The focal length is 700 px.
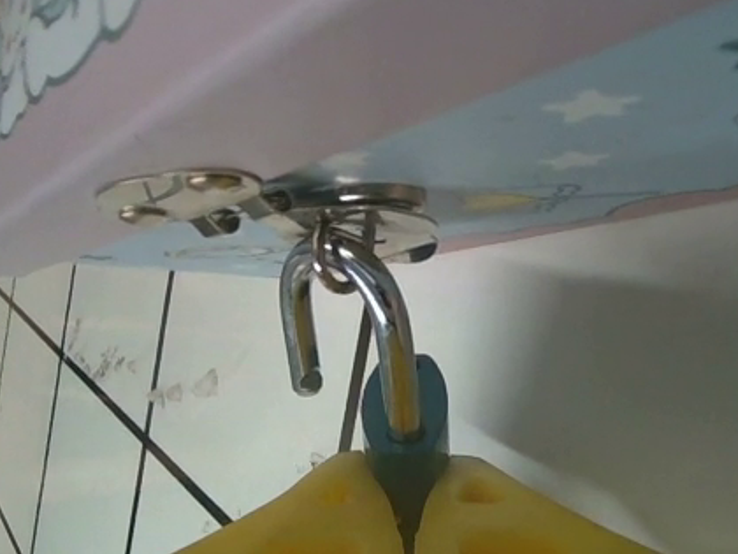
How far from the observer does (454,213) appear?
0.295 feet

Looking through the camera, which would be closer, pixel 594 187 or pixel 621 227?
pixel 594 187

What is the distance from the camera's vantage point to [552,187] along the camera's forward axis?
77mm

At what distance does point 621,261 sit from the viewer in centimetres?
10.0

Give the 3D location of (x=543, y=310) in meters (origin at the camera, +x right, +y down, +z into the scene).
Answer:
(0.028, 0.005, 0.110)

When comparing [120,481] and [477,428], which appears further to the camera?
[120,481]

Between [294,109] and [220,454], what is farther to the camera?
[220,454]

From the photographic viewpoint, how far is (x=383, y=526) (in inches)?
2.87

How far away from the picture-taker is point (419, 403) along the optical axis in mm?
89

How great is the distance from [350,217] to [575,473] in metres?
0.054

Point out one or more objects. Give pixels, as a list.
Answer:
- shackle (382, 317)

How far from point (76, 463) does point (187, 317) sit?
107mm

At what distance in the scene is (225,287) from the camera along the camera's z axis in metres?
0.193

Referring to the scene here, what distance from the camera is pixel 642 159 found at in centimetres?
6.6

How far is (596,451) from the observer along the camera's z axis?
0.332 feet

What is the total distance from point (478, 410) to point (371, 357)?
0.031 meters

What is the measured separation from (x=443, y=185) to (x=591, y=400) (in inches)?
1.83

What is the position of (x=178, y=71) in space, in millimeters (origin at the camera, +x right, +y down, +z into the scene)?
(-12, -13, 44)
